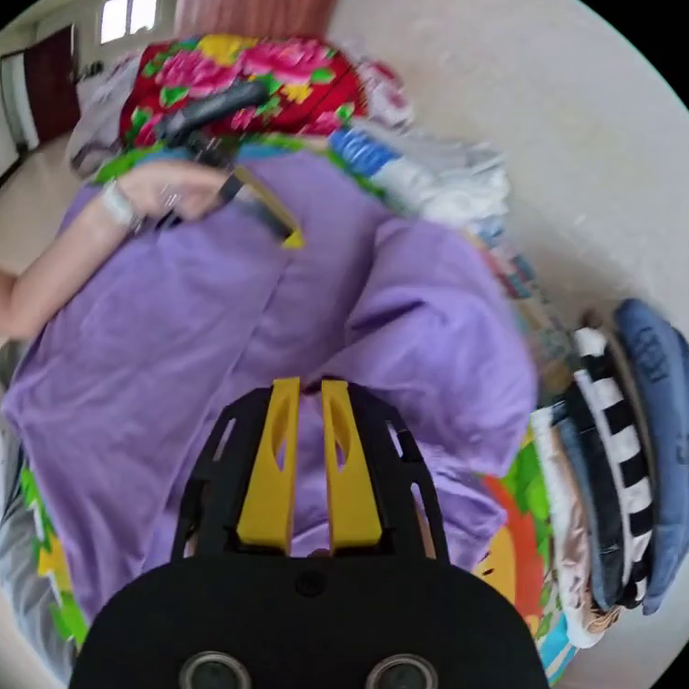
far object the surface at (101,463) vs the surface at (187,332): the surface at (187,332)
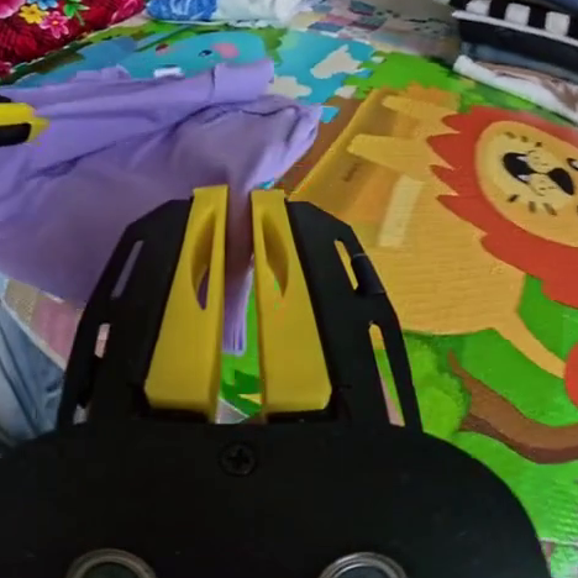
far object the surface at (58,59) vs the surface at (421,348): the surface at (58,59)
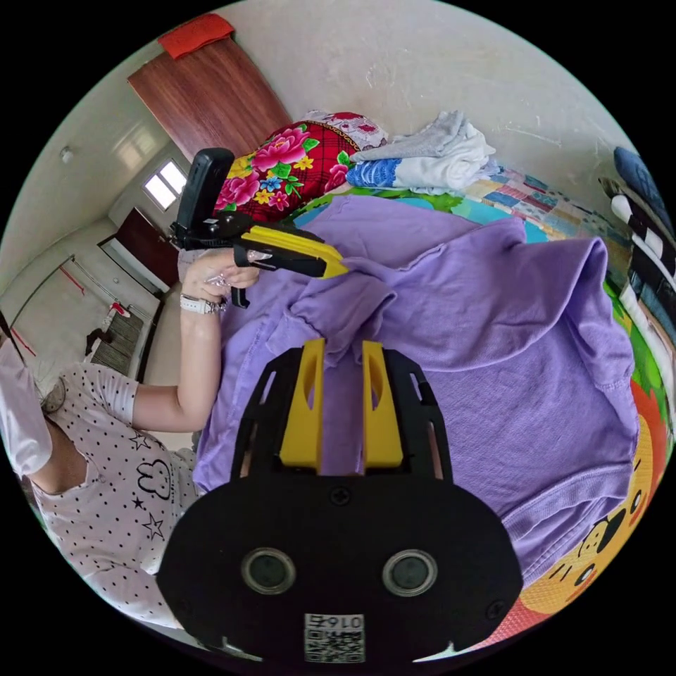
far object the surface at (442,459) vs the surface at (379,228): the surface at (379,228)
